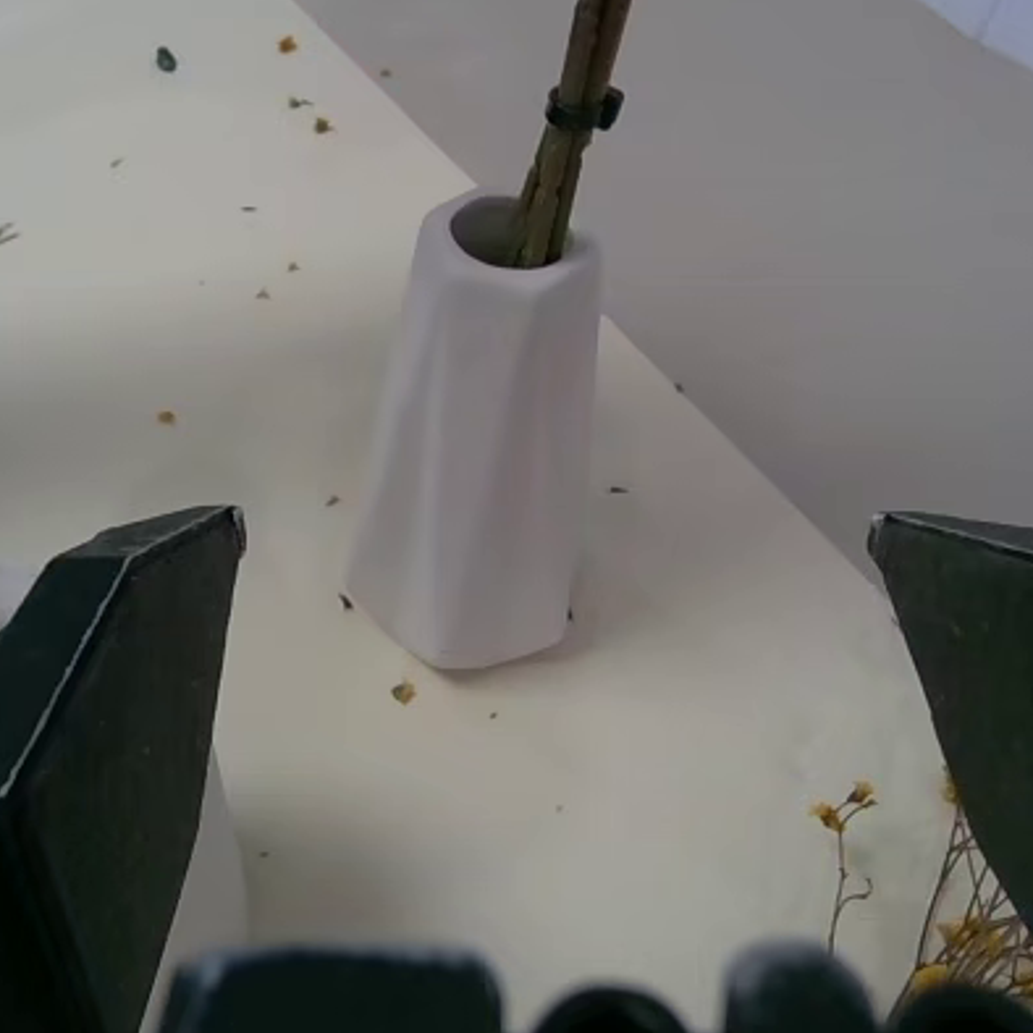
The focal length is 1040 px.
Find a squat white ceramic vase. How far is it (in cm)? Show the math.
Position in the image: (470, 528)
Edges: (378, 416), (587, 451)
Size in the image = sqrt((587 - 378)^2 + (451 - 416)^2) = 212 px
True size: about 5.9 cm
Depth = focal length * true size / size in the image = 1040 * 5.9 / 212 = 28.9 cm
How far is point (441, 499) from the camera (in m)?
0.282
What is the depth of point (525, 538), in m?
0.291
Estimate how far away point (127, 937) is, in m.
0.071
